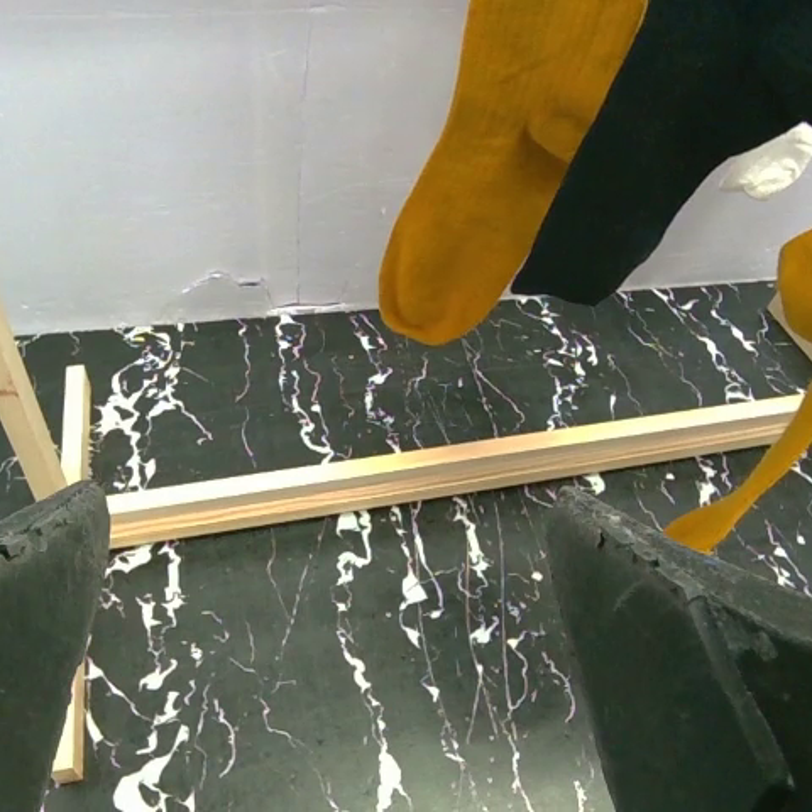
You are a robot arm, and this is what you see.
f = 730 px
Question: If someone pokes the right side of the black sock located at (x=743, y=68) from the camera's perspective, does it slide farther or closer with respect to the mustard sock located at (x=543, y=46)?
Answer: Closer.

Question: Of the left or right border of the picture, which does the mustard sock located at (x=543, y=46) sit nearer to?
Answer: Right.

